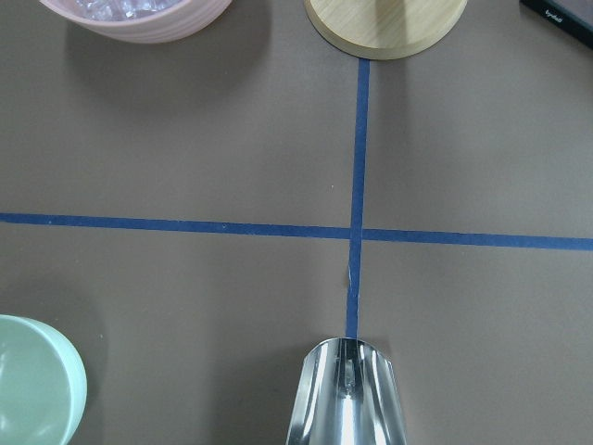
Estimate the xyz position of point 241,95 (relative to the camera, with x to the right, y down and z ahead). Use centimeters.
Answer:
(-5.2, -11.5, 39.4)

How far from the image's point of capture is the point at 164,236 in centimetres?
39.1

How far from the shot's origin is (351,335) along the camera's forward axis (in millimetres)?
365

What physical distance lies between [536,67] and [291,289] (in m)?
0.285

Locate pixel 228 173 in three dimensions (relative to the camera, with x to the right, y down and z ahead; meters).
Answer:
(-0.063, -0.043, 0.389)

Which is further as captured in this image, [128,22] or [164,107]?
[164,107]

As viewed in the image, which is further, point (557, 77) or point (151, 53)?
point (151, 53)

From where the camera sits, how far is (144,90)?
40.6cm

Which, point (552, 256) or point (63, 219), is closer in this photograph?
point (552, 256)

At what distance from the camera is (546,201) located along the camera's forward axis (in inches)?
14.03

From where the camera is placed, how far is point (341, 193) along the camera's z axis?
14.81 inches

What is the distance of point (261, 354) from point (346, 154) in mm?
190

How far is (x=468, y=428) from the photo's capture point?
348 mm

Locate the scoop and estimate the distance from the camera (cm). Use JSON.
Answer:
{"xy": [350, 393], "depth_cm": 34.2}

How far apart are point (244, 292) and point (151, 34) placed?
229mm

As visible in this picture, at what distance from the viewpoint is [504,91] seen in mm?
368

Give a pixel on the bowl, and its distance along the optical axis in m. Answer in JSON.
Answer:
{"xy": [32, 389], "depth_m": 0.379}

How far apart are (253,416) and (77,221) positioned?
240mm

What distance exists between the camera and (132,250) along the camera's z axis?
393mm
